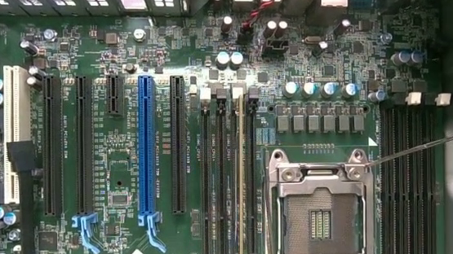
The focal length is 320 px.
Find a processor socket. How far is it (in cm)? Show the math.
Position in the image: (319, 220)
Edge pixels: (268, 223), (374, 223)
Size in the image = 374 − 268 = 106 px
True size ≈ 7.4 cm
Depth = focal length × true size ÷ size in the image = 320 × 7.4 ÷ 106 = 22.3 cm
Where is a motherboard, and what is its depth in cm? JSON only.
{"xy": [124, 66], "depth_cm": 21.5}
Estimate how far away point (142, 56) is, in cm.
21.6
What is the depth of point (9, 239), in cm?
21.1
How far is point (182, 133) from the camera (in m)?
0.214
